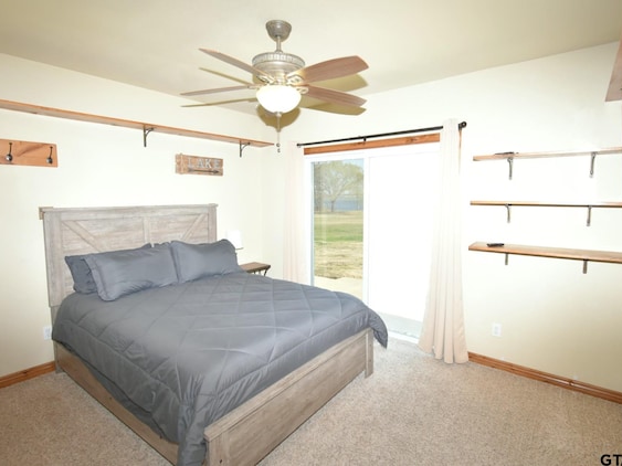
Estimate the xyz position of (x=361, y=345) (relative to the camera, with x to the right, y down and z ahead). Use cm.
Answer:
(41, 90, 275)

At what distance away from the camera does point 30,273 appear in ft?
9.17

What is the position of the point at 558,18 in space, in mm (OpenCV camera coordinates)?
(1491, -1294, 2075)

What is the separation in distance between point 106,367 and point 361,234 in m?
2.72

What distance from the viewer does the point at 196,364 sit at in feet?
5.63

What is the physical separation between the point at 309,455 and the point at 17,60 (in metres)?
3.54

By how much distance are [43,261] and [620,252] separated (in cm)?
446

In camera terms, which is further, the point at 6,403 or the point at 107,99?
the point at 107,99

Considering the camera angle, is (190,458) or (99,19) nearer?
(190,458)

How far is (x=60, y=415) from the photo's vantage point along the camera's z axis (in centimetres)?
234

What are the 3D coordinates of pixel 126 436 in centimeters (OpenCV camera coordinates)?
(-116, 128, 216)

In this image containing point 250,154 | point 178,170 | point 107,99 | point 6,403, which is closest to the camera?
point 6,403

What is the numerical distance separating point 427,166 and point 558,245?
1306 millimetres

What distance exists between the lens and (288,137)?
4.39m

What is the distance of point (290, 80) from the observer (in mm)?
2011

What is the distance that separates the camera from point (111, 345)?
2143 millimetres

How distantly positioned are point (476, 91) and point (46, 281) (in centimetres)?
399

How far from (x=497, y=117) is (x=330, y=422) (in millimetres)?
2722

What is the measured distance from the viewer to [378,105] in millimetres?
3562

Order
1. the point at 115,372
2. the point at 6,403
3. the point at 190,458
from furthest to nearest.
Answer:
the point at 6,403 → the point at 115,372 → the point at 190,458

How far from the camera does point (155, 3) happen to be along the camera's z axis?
6.30 ft

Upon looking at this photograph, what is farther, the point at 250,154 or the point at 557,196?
the point at 250,154

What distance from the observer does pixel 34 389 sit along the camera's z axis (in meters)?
2.66
